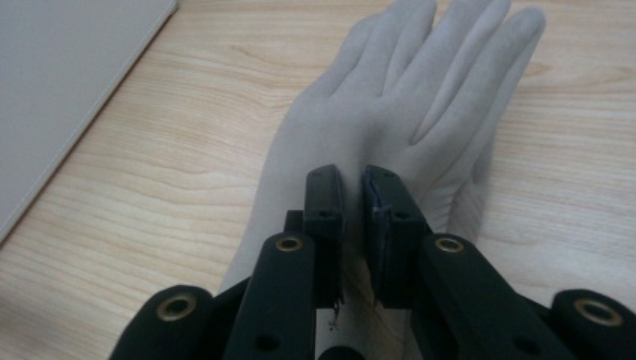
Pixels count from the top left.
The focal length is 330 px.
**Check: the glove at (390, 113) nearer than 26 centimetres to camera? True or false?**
true

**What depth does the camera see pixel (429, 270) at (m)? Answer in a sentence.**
The camera sees pixel (429, 270) at a depth of 0.065 metres.

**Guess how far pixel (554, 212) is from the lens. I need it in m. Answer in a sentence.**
Looking through the camera, pixel (554, 212) is about 0.132 metres away.

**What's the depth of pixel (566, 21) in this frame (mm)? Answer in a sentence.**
Pixel (566, 21) lies at roughly 176 millimetres from the camera.

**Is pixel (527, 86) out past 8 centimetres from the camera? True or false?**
true

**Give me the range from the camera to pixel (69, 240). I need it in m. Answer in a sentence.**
The range from the camera to pixel (69, 240) is 0.178 metres.

